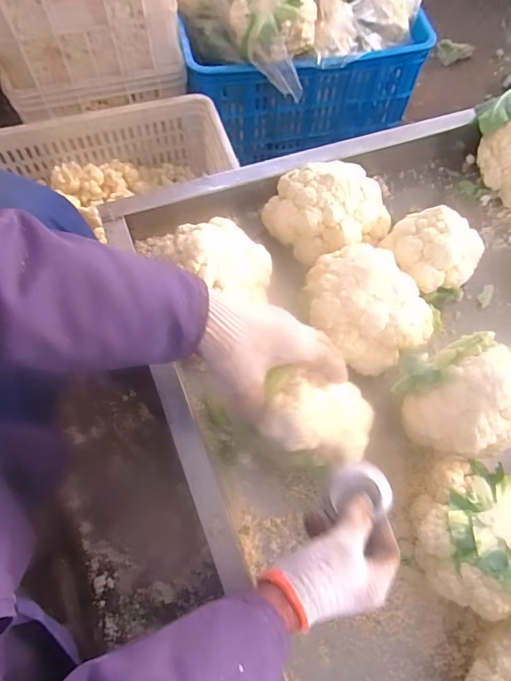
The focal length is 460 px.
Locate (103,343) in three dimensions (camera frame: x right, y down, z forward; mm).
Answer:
(-122, 5, 376)

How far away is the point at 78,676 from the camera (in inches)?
12.19

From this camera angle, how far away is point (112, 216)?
63.9 centimetres

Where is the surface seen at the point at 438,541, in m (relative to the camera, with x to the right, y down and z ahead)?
(0.184, 0.202, 0.434)

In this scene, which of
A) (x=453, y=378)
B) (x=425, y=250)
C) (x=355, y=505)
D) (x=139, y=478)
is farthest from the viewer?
(x=139, y=478)

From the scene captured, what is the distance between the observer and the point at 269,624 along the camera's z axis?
1.101 feet

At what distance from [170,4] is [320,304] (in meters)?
0.668

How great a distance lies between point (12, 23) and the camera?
2.726ft

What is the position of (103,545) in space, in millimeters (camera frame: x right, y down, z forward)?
(-275, 374, 807)

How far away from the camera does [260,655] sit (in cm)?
31.9

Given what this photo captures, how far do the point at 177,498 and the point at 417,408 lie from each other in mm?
537

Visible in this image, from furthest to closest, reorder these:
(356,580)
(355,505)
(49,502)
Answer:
1. (49,502)
2. (355,505)
3. (356,580)

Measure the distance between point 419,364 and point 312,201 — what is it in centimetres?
25.7

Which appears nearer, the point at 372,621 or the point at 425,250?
the point at 372,621

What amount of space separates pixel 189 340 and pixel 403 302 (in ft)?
0.884

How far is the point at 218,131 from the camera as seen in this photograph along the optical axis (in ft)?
3.176

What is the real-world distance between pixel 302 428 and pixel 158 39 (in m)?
0.817

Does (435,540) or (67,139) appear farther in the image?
(67,139)

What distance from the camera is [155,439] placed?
901mm

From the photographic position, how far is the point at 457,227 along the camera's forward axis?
601 mm

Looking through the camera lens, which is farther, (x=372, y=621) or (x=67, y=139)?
(x=67, y=139)

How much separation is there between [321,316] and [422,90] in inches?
46.76

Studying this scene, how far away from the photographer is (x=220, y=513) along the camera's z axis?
0.522 metres
